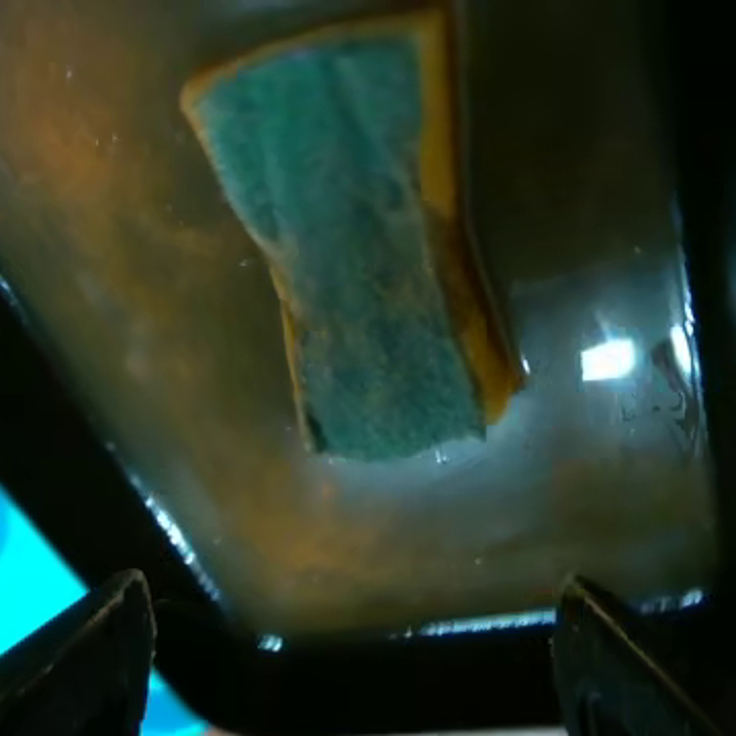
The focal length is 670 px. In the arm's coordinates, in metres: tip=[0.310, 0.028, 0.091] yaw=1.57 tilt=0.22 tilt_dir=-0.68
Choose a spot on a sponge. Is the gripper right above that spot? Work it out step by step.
Sponge: at (358, 266)
Where the gripper would land: (395, 336)
Offset right in the picture ≈ -0.008 m
Offset up in the picture ≈ 0.018 m
Picture right, in the arm's axes = (cos(yaw), sin(yaw)) = (cos(1.57), sin(1.57)) = (0.001, 1.000)
Picture up, in the arm's axes = (-sin(yaw), cos(yaw)) = (-1.000, 0.001)
Move = offset right × picture right + offset up × picture up = -0.008 × (0.001, 1.000) + 0.018 × (-1.000, 0.001) = (-0.018, -0.008) m
Goal = tip + move = (0.310, 0.028) + (-0.018, -0.008) = (0.292, 0.020) m
Distance to move = √((-0.018)² + (-0.008)²) = 0.01970 m
Lined up (within 0.02 m)? 0.01970 < 0.02, so yes
